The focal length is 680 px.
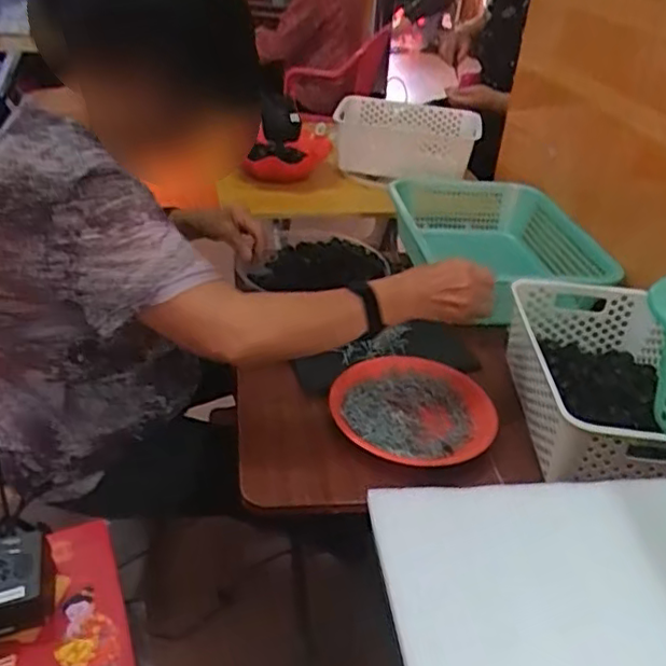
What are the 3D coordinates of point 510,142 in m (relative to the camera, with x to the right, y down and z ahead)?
(0.444, -0.476, 1.692)

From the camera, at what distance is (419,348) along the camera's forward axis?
0.96 meters

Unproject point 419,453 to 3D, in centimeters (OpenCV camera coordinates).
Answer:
(9.8, 13.6, 76.7)

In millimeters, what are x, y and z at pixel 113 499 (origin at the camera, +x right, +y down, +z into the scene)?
(-284, 216, 877)

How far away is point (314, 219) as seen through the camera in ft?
4.43

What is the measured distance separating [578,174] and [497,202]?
0.23 metres

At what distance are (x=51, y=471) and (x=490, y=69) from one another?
7.158ft

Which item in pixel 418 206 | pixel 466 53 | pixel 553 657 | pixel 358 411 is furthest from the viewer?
pixel 466 53

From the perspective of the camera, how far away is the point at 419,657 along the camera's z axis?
32.5cm

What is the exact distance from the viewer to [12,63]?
1879 mm

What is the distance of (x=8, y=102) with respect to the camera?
2005mm

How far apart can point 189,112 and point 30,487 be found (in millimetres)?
502

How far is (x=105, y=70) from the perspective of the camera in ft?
1.95

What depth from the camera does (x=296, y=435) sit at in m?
0.75

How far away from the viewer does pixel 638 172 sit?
1504mm

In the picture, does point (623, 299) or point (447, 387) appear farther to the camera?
point (623, 299)

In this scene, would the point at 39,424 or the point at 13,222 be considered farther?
the point at 39,424

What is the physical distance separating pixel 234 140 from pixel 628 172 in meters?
1.00

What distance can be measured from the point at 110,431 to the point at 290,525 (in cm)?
30.4

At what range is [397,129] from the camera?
1775 mm

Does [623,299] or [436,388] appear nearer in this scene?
[436,388]

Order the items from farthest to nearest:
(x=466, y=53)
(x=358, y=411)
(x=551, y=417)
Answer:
(x=466, y=53) > (x=358, y=411) > (x=551, y=417)

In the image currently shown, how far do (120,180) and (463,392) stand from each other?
465 millimetres
